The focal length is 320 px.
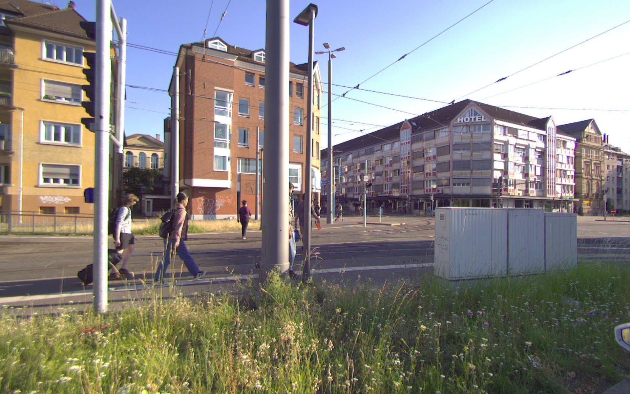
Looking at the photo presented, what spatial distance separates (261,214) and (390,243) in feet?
26.5

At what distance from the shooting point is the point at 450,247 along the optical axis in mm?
5003

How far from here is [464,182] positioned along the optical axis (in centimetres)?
6544

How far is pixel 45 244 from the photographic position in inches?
413

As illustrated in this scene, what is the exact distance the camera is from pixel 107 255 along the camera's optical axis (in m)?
5.67

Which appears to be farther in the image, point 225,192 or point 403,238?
point 225,192

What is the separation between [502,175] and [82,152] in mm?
61926

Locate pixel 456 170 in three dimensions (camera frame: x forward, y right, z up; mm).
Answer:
(57738, 24839, 4876)

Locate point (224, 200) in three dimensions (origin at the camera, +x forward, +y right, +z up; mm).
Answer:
(34882, -10017, -108)

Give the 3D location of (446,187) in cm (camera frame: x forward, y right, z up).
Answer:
(5927, 2366, 211)

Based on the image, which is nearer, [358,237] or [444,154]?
[358,237]

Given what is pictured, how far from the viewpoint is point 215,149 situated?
33.6 meters

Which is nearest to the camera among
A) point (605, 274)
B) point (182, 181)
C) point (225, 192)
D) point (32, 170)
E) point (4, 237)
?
point (605, 274)

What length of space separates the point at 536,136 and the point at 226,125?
205 ft

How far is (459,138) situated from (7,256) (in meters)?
61.0

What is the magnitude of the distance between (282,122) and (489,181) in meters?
58.6

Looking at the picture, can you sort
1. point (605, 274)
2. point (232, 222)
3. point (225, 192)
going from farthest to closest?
point (225, 192) → point (232, 222) → point (605, 274)

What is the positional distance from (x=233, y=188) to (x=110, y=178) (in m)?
13.6

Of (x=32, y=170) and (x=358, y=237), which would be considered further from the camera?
(x=32, y=170)

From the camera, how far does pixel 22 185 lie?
25561mm

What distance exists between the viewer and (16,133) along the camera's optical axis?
2541 cm

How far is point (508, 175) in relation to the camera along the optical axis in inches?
2313

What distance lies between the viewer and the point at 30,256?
8.24 metres
